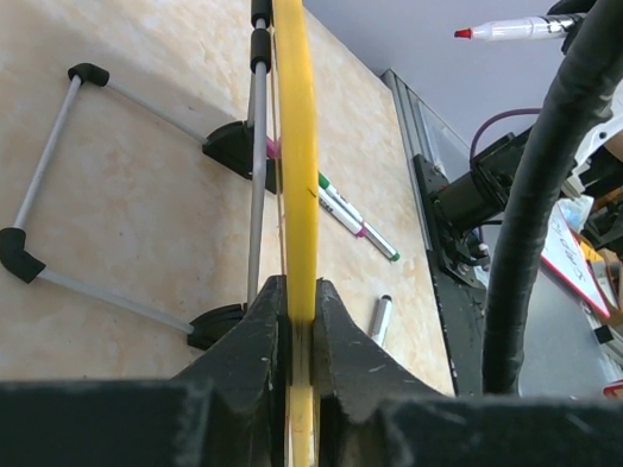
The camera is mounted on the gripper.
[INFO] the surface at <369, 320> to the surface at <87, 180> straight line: 238 millimeters
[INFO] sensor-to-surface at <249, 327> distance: 106 millimeters
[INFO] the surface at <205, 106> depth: 396 millimeters
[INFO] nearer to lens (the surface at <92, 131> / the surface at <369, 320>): The surface at <92, 131>
